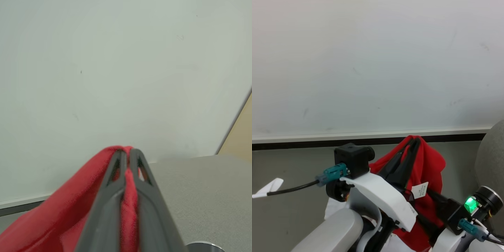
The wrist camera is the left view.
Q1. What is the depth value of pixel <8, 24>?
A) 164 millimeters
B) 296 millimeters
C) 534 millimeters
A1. C

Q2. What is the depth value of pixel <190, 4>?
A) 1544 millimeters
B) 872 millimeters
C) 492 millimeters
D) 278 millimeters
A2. B

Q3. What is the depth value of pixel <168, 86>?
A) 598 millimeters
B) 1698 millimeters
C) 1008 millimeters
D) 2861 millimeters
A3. C

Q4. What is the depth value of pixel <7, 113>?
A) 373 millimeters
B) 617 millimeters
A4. B

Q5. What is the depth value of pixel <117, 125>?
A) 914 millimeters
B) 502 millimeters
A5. A

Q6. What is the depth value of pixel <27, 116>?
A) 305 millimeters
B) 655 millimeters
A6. B

